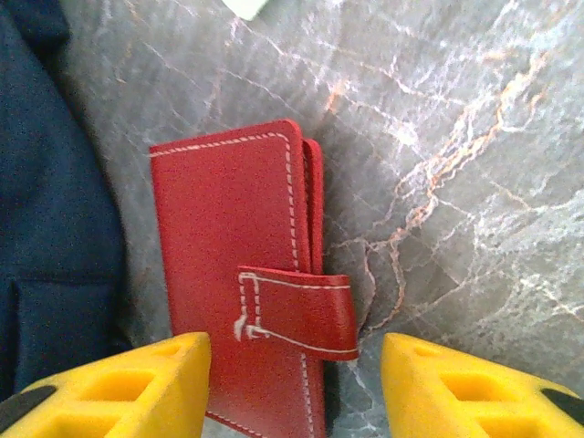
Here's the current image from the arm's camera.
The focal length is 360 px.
**Determine whether the spot at pixel (x=327, y=108) is positioned farther from the camera than the spot at pixel (x=569, y=90).
(A) Yes
(B) No**
(A) Yes

**From where this photo was taken, how far away is the spot at pixel (x=344, y=323)?
(A) 4.7 cm
(B) 9.2 cm**
(B) 9.2 cm

**Say how far the spot at pixel (x=569, y=90) is from the spot at pixel (x=1, y=256).
(A) 11.9 cm
(B) 6.7 cm
(C) 21.1 cm
(D) 3.8 cm**
(C) 21.1 cm

**how far is it the spot at pixel (x=344, y=323) to the spot at pixel (x=349, y=424)
(A) 2.6 cm
(B) 4.4 cm
(C) 1.6 cm
(D) 7.5 cm**
(B) 4.4 cm

